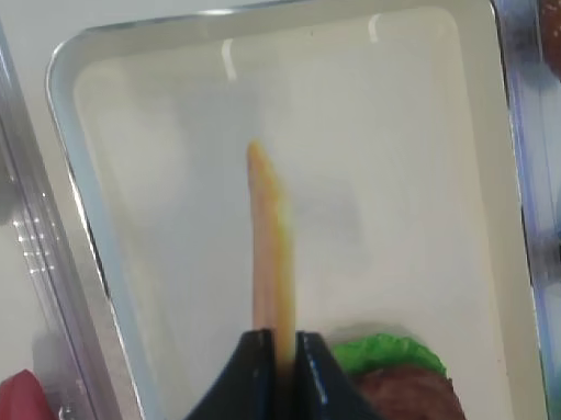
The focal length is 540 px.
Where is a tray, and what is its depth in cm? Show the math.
Pixel: (371, 94)
Opposite edges: (110, 296), (524, 243)
Size in pixels = √((524 - 110)² + (296 - 243)²) = 417 px
Actual size ≈ 25.6 cm
Distance from the camera = focal length × actual size / size in pixels = 540 × 25.6 / 417 = 33.2 cm
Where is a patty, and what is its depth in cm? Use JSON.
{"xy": [413, 397], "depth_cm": 31.0}
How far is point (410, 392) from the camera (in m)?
0.309
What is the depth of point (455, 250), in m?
0.353
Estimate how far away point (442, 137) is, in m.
0.342
